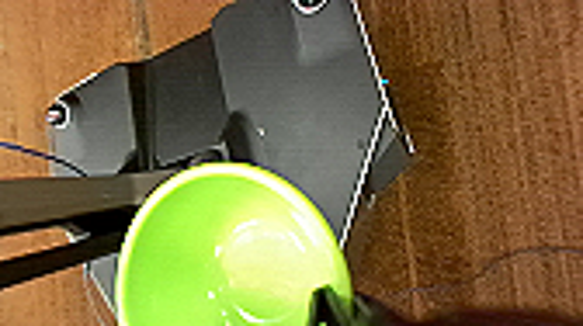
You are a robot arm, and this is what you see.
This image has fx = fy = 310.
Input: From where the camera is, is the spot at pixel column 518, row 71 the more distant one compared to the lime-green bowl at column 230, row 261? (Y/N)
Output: Y
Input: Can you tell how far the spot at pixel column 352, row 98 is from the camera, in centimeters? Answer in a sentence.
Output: The distance between the lens and the spot at pixel column 352, row 98 is 41.4 cm.
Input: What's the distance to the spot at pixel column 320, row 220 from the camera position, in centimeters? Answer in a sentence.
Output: The range from the camera to the spot at pixel column 320, row 220 is 16.0 cm.
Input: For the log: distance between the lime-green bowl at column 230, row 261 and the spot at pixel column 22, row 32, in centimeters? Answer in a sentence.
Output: The segment joining the lime-green bowl at column 230, row 261 and the spot at pixel column 22, row 32 has a length of 135.3 cm.
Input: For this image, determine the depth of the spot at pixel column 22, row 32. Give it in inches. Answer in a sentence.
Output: Along the camera's viewing axis, the spot at pixel column 22, row 32 is 42.2 in out.
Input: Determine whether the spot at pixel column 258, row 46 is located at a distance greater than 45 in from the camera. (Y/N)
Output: N
